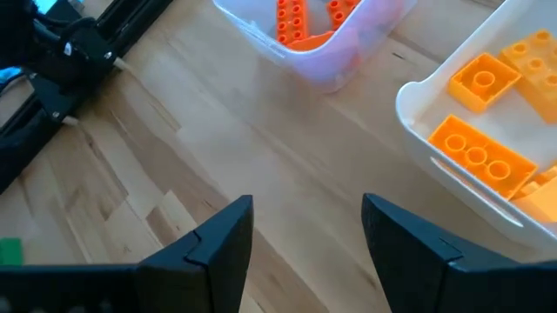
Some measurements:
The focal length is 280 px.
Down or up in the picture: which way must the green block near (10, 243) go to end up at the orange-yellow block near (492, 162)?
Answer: up
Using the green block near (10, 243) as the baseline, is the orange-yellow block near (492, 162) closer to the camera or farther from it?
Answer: closer
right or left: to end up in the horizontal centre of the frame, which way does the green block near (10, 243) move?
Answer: right
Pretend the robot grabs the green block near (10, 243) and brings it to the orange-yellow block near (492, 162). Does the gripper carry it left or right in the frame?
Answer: right
